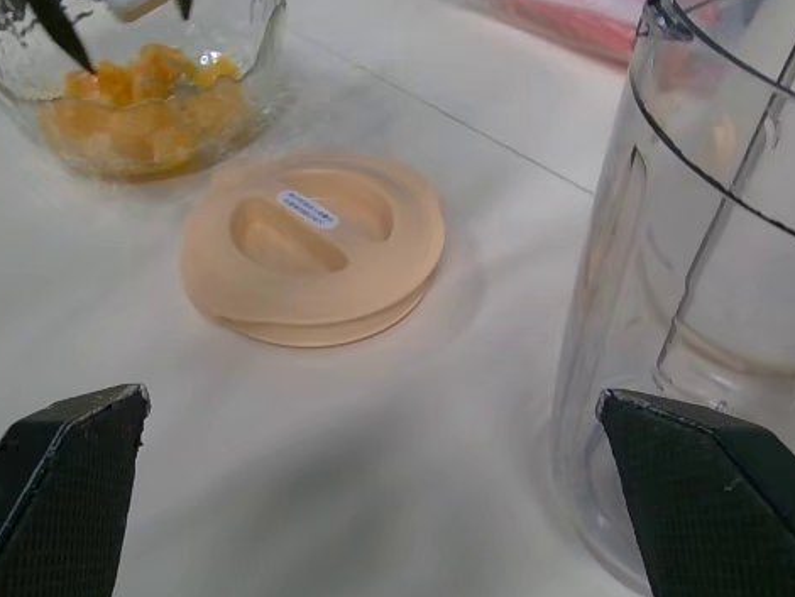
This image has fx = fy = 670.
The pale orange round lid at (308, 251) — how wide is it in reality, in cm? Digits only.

12.4

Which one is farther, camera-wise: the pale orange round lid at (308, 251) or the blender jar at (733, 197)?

pale orange round lid

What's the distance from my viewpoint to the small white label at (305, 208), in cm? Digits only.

32.9

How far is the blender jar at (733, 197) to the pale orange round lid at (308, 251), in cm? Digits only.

22.3

